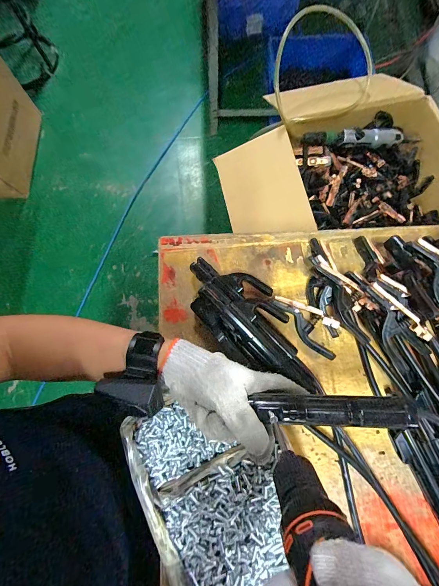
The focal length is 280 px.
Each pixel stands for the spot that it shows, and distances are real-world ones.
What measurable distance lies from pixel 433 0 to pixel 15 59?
7.347 feet

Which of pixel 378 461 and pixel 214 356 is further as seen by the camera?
pixel 378 461

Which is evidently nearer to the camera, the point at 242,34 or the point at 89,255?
the point at 89,255

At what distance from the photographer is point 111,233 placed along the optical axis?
52.58 inches

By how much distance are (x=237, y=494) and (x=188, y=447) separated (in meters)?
0.076

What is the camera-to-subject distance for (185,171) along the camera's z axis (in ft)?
4.556

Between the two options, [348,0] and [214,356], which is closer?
[214,356]

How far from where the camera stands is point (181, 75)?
1368 millimetres

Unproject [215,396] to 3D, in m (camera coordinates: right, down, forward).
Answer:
(-0.004, 0.102, 0.271)

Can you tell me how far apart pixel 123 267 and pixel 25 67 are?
1319 millimetres

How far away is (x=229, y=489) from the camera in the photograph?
0.322 metres

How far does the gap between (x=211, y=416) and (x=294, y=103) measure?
69.9cm

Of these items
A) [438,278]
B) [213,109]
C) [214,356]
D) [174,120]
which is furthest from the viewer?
[174,120]

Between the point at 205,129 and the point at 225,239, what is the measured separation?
1.263 metres

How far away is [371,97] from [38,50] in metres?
1.886

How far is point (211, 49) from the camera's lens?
1141 mm

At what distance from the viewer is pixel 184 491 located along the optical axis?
1.067 feet

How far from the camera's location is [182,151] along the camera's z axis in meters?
1.418

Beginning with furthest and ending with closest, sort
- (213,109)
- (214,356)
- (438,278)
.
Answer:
(213,109)
(438,278)
(214,356)

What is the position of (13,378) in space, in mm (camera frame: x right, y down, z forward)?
(-228, 94, 306)

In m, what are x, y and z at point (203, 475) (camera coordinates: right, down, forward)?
(-0.019, 0.214, 0.324)

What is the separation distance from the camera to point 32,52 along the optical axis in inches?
60.27

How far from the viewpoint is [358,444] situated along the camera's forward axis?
378 millimetres
